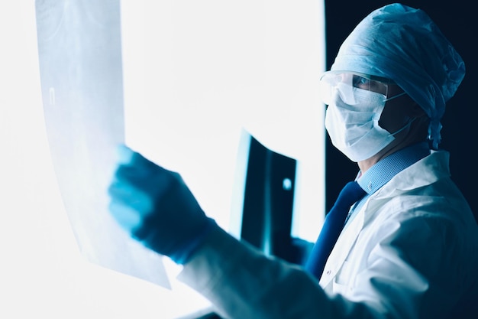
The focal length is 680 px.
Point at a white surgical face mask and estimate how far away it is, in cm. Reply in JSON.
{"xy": [358, 123], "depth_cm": 113.6}
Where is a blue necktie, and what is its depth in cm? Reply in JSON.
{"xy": [333, 228], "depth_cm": 117.0}
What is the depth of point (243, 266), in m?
0.819
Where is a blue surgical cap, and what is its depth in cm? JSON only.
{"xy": [405, 58], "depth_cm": 109.1}
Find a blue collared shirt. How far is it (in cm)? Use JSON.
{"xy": [388, 170], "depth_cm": 112.5}
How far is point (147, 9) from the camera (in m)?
1.051
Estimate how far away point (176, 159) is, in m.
1.124
